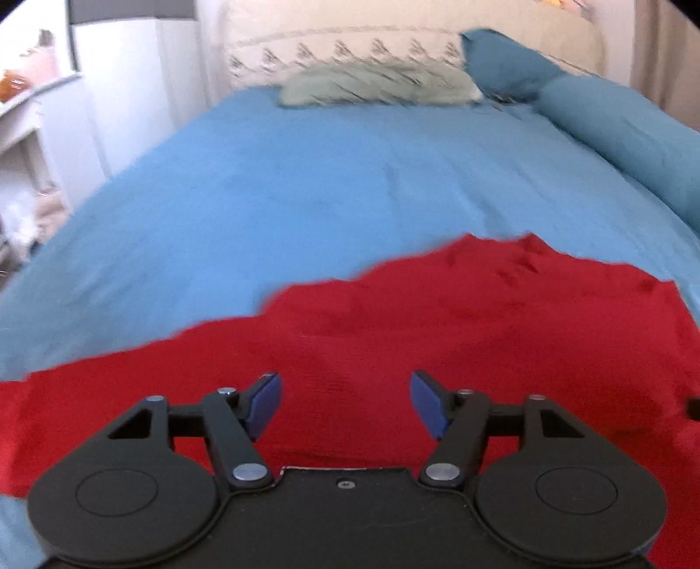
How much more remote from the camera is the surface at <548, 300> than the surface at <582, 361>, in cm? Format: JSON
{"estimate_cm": 5.3}
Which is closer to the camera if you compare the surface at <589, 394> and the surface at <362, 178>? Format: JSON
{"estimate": "surface at <589, 394>"}
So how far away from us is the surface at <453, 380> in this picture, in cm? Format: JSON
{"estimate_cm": 19.2}
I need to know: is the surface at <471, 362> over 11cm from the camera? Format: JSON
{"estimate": true}
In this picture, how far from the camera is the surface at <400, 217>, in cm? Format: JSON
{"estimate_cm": 35.0}
